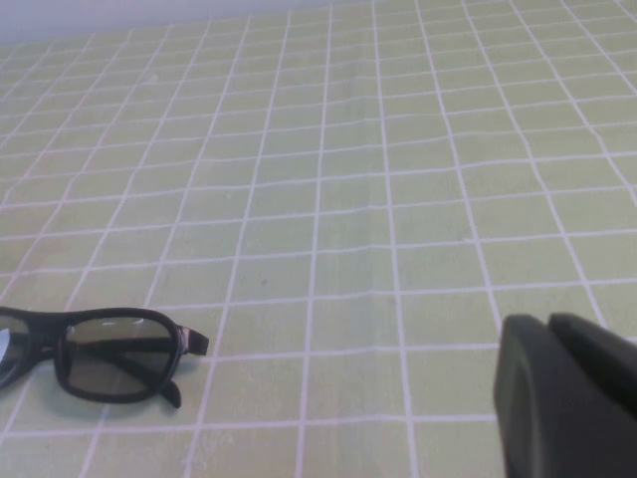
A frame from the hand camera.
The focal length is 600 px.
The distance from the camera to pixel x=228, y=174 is 18.0 inches.
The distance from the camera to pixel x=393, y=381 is 11.4 inches.
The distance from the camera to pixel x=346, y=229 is 15.1 inches.
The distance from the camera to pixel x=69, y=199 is 18.1 inches.
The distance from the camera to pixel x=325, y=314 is 13.0 inches.
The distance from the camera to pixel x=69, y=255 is 15.9 inches.
